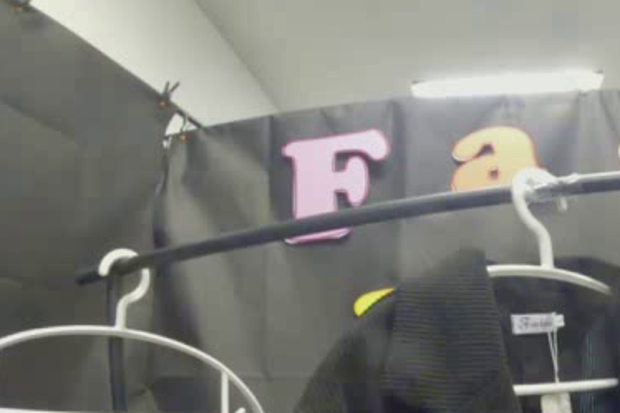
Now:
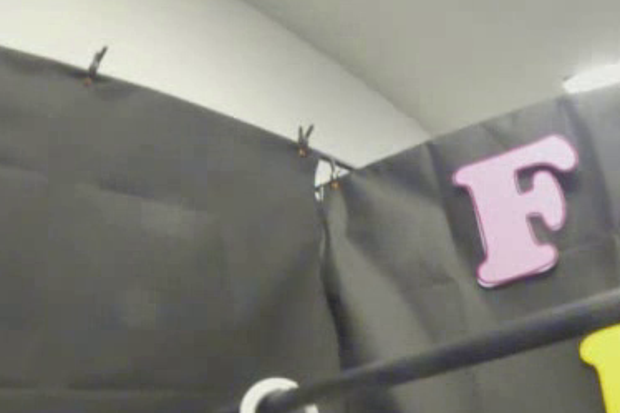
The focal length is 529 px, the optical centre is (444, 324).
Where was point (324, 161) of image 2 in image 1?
[178, 115]
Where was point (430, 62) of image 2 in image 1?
[300, 42]
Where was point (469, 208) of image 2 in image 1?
[290, 176]
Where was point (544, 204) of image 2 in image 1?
[351, 184]
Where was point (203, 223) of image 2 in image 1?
[71, 148]
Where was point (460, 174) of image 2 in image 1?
[289, 147]
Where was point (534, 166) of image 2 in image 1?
[352, 152]
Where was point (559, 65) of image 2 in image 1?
[409, 73]
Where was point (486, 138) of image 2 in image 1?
[320, 121]
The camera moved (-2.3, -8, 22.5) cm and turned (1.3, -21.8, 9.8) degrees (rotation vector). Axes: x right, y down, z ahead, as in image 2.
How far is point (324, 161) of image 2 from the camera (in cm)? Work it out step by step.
Same point in image 1: (178, 115)
Lens distortion: too large to triangulate
Depth by eye: about 139.7 cm
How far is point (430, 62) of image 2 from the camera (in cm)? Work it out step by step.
Same point in image 1: (300, 42)
Lens distortion: too large to triangulate
Depth by eye: about 236.9 cm
